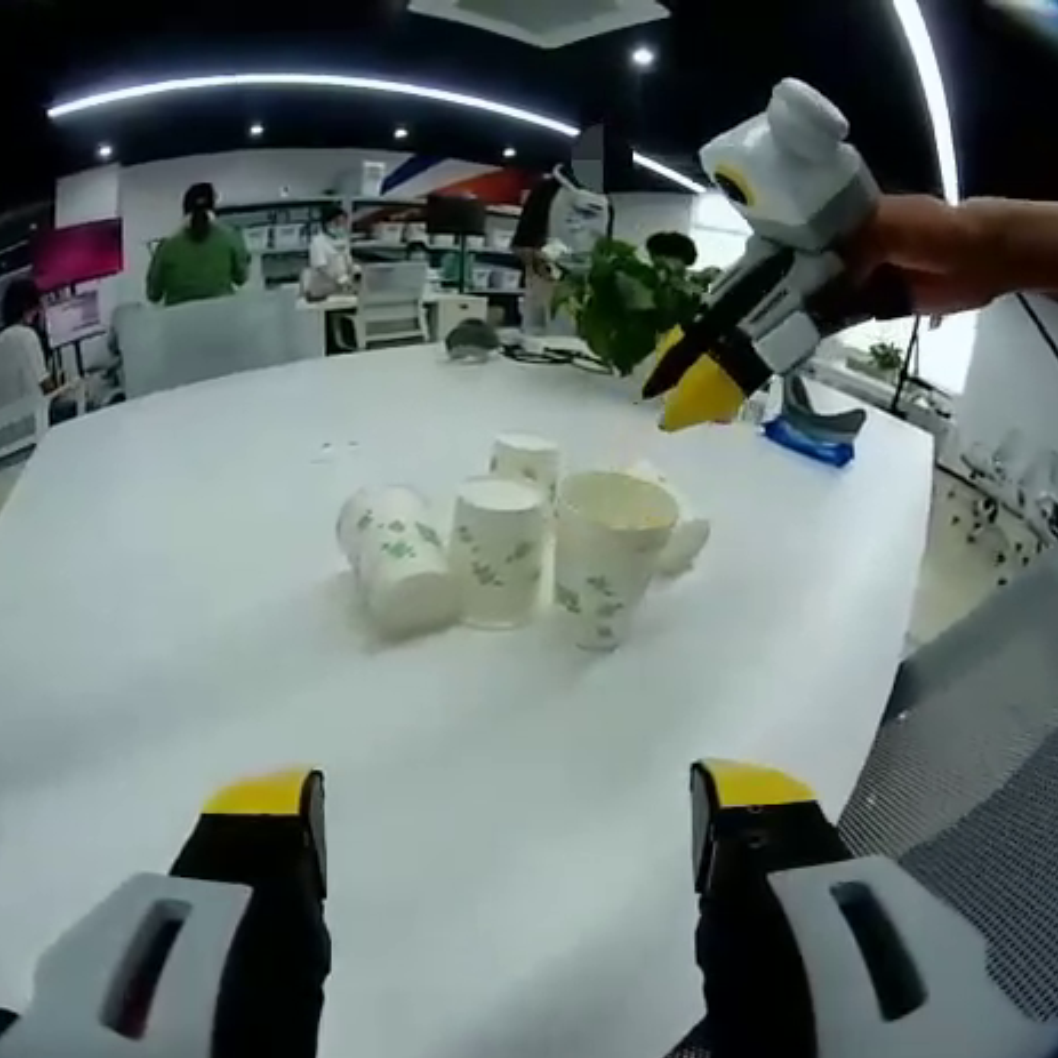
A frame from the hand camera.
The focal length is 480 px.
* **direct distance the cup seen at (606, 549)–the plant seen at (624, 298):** 0.640m
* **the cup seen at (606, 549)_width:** 0.058m
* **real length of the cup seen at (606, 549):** 0.114m
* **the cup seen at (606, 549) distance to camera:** 0.259m
